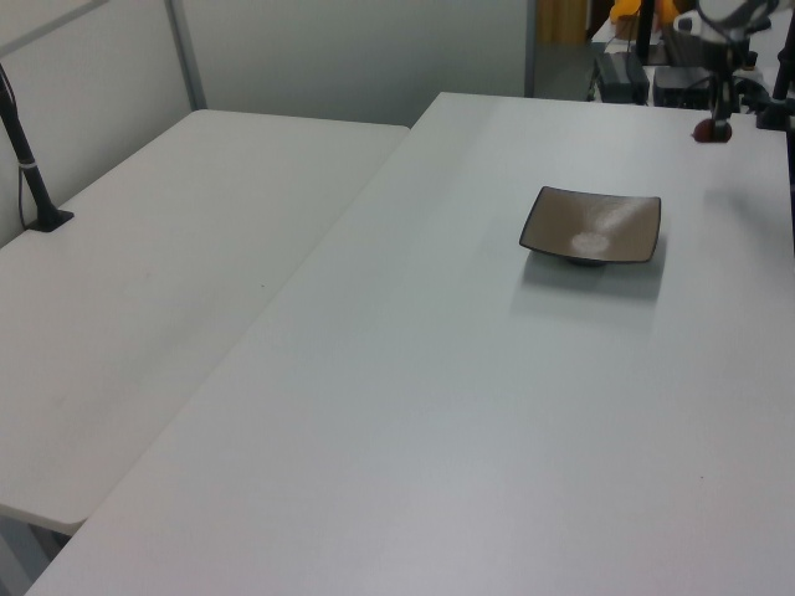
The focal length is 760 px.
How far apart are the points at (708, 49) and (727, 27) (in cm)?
14.6
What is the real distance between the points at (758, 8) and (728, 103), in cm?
21.4
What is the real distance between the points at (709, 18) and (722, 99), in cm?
18.9
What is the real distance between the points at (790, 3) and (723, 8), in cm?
11.9
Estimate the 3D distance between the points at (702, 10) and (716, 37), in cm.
12.7
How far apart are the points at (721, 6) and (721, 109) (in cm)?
23.3
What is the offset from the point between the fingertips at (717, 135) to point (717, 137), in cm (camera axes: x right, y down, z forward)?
-0.7, 0.6, -1.7
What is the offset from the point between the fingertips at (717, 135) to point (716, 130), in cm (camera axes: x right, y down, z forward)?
-1.3, -0.4, -2.4
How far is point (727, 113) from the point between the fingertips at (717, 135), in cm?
7.8
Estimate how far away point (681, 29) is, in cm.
130.2
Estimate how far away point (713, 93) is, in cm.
131.3
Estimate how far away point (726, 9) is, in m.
1.096
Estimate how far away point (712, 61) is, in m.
1.271
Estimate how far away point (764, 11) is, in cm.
111.3
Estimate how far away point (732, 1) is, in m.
1.085
